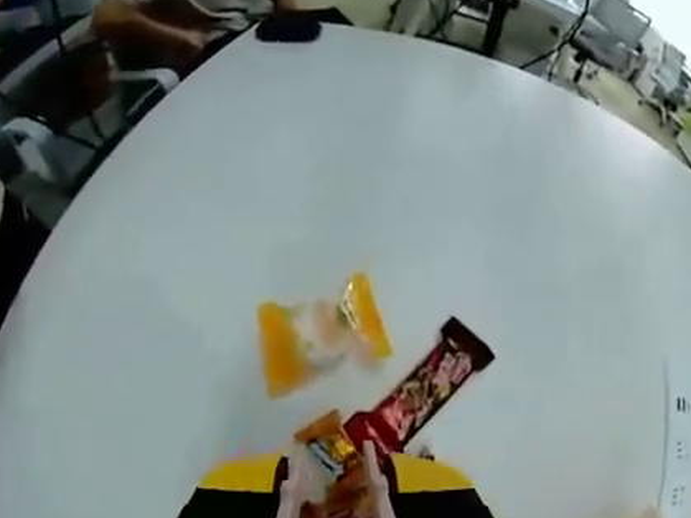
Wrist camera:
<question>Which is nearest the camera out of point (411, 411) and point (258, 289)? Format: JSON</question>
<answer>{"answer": "point (411, 411)"}</answer>
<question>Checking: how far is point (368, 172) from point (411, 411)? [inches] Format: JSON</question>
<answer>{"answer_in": 7.4}</answer>
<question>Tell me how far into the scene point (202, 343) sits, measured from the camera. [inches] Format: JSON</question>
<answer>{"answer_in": 7.7}</answer>
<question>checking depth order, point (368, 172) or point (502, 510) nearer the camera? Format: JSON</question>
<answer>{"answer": "point (502, 510)"}</answer>
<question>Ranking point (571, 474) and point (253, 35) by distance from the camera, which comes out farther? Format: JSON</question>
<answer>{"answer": "point (253, 35)"}</answer>
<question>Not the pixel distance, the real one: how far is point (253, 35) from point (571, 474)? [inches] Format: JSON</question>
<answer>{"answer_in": 25.2}</answer>
